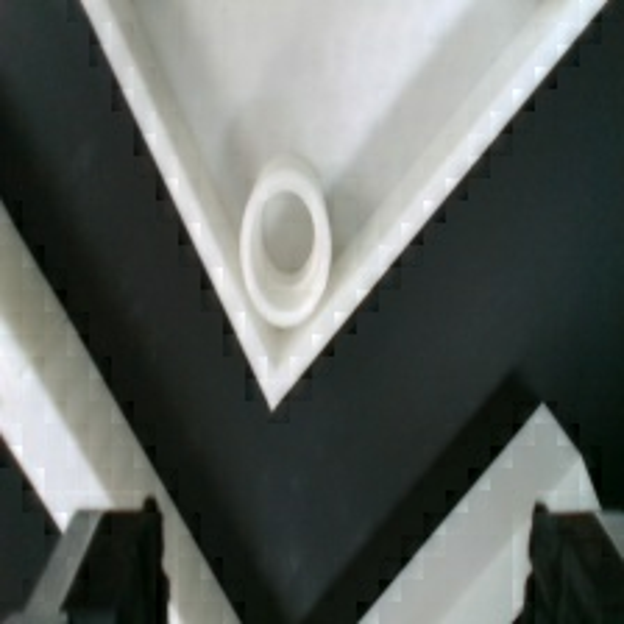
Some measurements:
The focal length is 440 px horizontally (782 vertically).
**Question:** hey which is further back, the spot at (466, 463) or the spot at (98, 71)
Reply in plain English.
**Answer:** Of the pair the spot at (466, 463) and the spot at (98, 71), the one farther out is the spot at (466, 463).

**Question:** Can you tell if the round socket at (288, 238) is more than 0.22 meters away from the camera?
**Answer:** no

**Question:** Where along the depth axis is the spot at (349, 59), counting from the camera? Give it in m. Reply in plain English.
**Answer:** Relative to the camera, the spot at (349, 59) sits at a depth of 0.165 meters.

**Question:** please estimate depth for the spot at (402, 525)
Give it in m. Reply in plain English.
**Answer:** The depth of the spot at (402, 525) is 0.207 meters.

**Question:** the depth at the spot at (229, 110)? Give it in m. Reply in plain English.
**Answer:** From the viewpoint of this photo, the spot at (229, 110) is 0.166 meters away.

